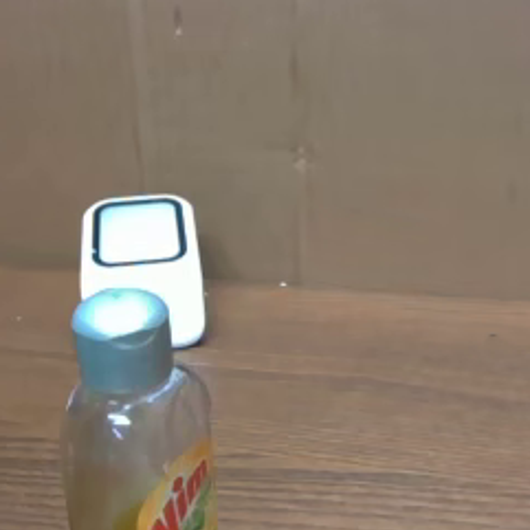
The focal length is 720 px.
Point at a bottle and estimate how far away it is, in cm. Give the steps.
Position in the image: (139, 467)
Edges: (68, 507), (215, 492)
Size in the image = sqrt((215 - 68)**2 + (507 - 492)**2) = 148 px
Actual size ~ 5.1 cm
Distance from the camera = focal length * actual size / size in the image = 720 * 5.1 / 148 = 24.8 cm
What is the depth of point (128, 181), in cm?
66.0
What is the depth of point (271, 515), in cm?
37.7
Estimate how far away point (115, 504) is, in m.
0.238
